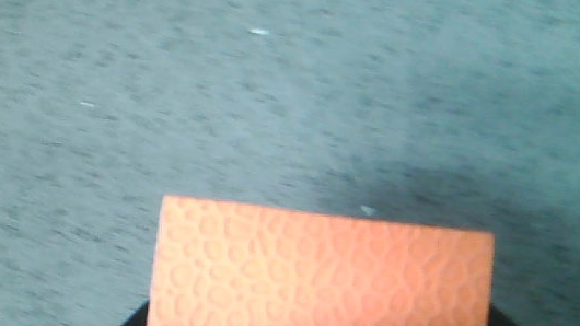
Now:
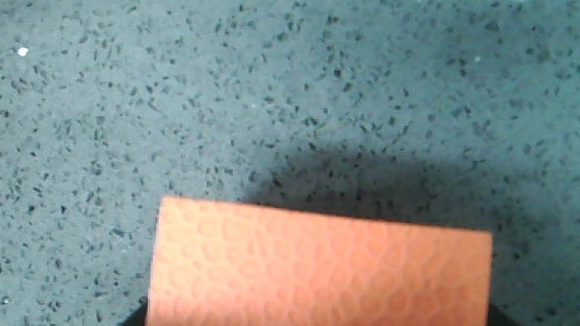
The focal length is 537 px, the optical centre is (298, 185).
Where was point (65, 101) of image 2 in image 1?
out of view
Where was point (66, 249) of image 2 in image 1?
out of view
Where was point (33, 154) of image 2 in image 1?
out of view
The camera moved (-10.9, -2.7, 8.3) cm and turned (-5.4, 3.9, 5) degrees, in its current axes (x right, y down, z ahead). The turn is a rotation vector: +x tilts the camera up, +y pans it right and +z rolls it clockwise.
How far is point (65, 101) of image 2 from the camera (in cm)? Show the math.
Match in image 1: out of view, so can't triangulate
Depth ~ 17.3 cm
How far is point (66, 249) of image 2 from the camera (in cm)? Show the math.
Match in image 1: out of view, so can't triangulate
Depth ~ 16.9 cm
